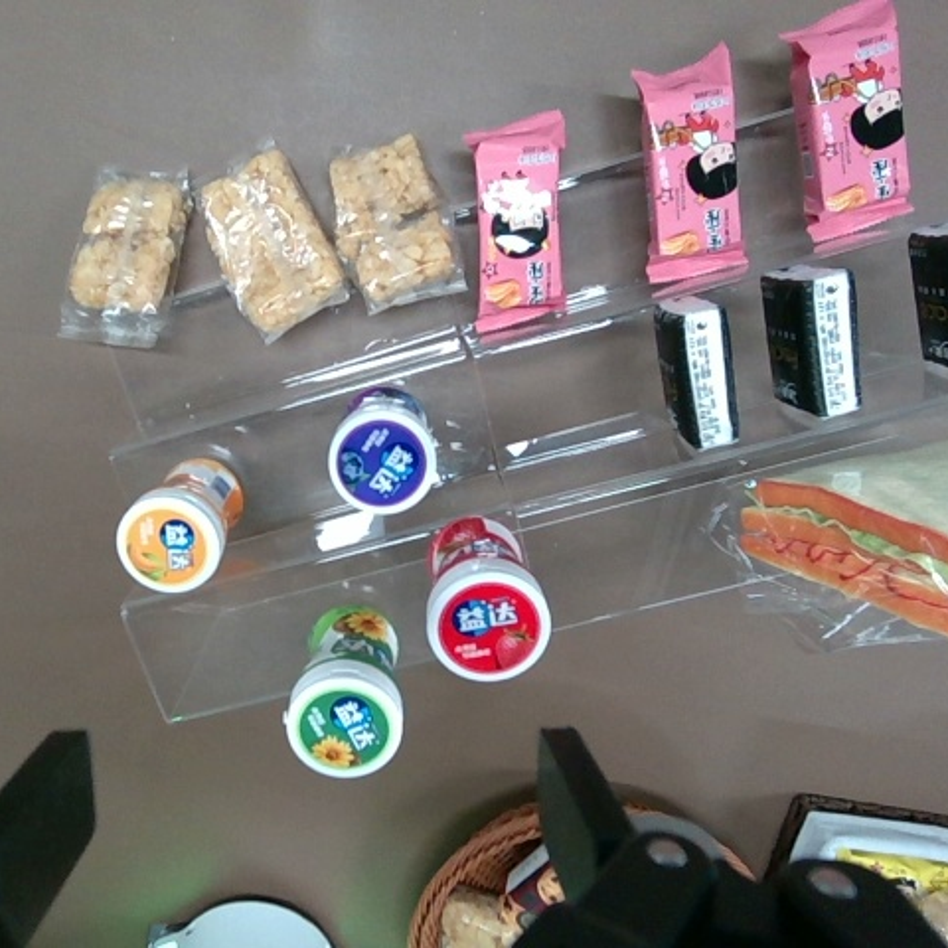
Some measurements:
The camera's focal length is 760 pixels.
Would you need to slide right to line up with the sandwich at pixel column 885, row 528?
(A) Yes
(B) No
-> A
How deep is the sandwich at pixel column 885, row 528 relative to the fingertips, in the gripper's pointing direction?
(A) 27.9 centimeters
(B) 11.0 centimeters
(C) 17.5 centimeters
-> C
